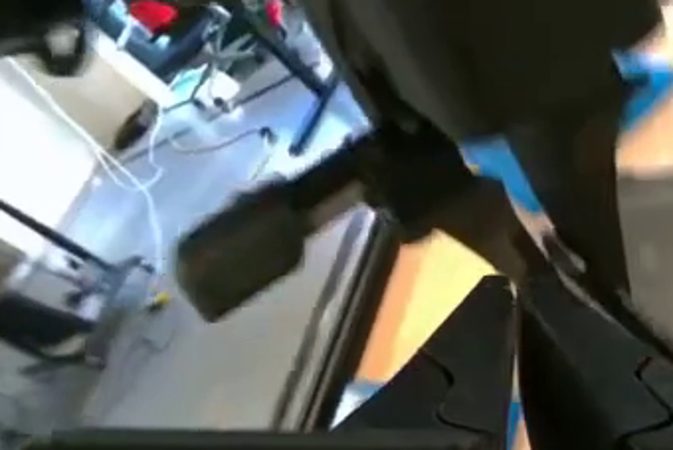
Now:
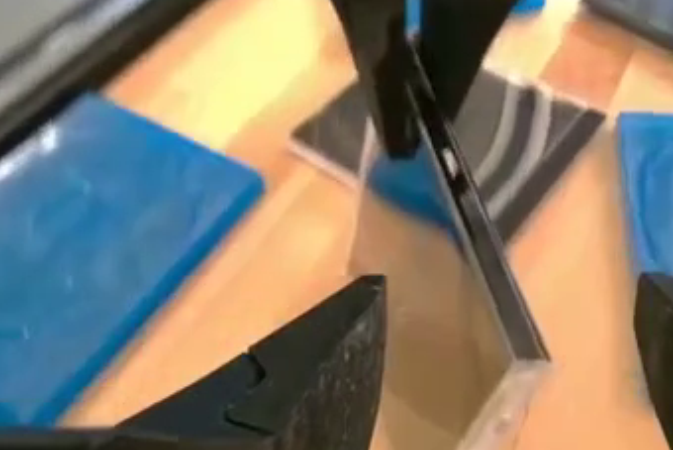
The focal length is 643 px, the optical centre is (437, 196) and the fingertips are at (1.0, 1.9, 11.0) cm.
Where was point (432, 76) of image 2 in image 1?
[578, 249]
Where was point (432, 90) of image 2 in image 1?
[583, 261]
